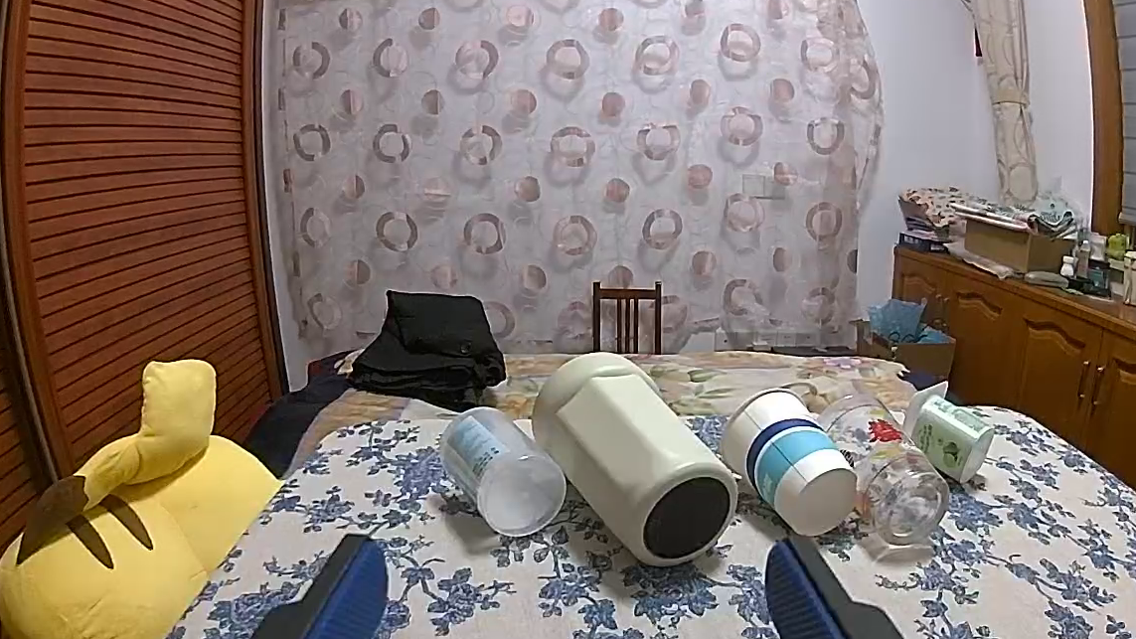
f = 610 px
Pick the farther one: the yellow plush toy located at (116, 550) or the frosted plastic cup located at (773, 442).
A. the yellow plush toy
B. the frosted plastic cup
A.
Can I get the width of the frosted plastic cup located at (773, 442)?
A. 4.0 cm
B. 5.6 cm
B.
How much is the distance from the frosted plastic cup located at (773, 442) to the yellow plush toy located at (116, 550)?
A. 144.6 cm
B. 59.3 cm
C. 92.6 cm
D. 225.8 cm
B.
